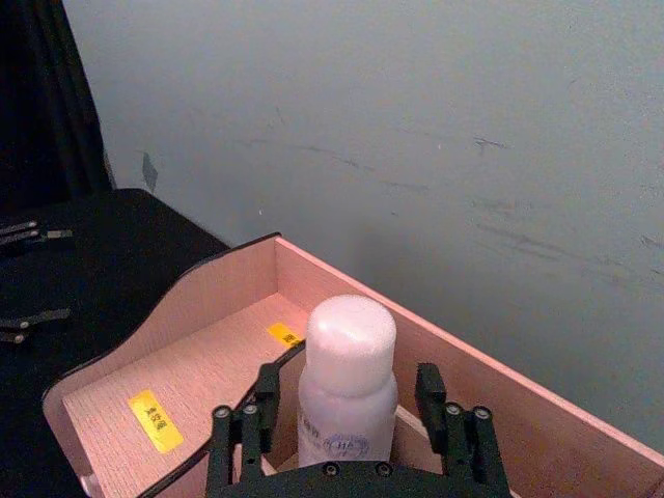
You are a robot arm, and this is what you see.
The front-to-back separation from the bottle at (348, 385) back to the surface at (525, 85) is 9.1 centimeters.
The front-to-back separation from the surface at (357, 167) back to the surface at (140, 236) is 25.5 centimeters.
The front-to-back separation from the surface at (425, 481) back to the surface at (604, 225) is 14.2 centimeters.
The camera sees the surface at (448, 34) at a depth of 26.7 centimeters.
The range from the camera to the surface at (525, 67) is 24.1 centimeters.
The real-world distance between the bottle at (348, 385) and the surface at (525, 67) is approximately 21.3 centimeters.
